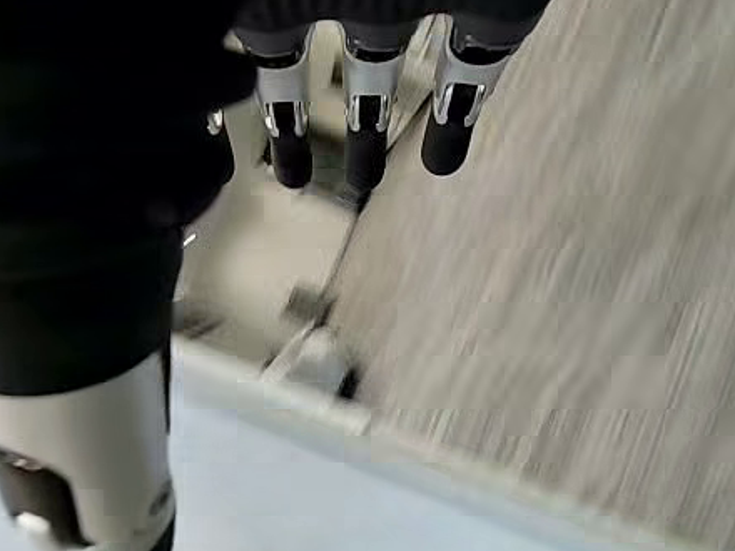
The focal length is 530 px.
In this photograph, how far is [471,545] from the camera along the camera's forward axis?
17.76 inches

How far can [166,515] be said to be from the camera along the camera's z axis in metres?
0.084

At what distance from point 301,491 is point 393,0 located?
434mm

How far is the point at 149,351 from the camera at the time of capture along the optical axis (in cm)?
6.5

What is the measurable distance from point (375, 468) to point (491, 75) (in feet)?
1.250

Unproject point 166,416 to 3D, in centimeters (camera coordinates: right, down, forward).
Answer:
(-3.1, 2.2, 7.8)

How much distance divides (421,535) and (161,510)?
0.419 meters

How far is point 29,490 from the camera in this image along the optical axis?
0.064 meters

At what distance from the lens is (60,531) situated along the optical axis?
0.226 feet

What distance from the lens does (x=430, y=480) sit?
46.2 centimetres

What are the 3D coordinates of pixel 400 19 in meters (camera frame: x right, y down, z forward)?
(0.005, -0.040, 0.086)

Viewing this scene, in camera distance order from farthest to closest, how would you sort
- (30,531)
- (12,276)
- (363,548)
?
(363,548) → (30,531) → (12,276)

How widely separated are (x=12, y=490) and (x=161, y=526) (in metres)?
0.026

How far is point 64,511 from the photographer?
67mm

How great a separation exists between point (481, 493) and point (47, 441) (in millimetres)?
463

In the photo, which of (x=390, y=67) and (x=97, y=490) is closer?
(x=97, y=490)

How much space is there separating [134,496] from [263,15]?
71 millimetres

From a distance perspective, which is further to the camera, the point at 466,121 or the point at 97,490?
the point at 466,121

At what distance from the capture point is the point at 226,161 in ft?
0.229

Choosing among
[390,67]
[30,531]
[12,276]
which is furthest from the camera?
[390,67]

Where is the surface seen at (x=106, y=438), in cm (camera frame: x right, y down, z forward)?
(-3.4, 2.1, 6.5)

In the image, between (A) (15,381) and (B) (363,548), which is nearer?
(A) (15,381)

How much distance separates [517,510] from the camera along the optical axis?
1.531 feet
